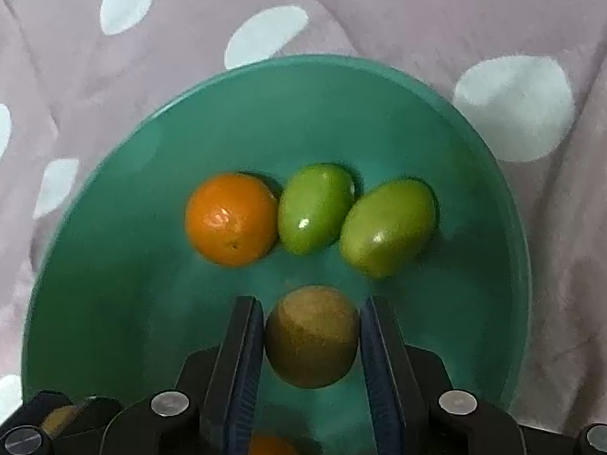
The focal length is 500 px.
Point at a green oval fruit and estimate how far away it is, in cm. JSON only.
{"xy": [387, 228], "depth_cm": 19.6}
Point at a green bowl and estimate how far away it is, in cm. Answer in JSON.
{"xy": [129, 300], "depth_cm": 24.0}
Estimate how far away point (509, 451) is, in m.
0.07
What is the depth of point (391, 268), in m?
0.20
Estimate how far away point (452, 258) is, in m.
0.20
